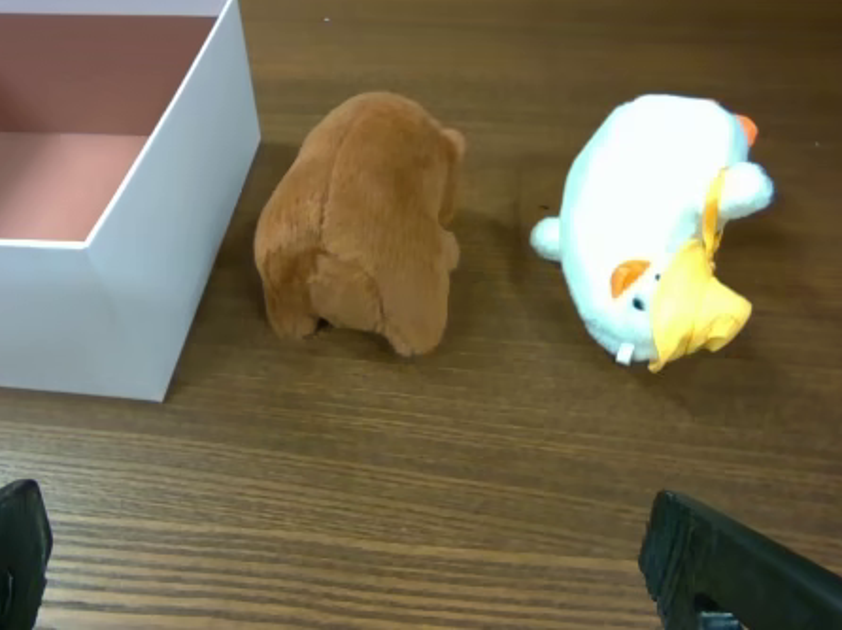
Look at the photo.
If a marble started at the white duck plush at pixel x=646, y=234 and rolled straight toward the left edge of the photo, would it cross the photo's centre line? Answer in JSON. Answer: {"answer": "yes"}
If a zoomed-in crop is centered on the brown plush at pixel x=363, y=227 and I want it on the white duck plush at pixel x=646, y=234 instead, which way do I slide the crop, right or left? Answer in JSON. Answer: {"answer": "right"}
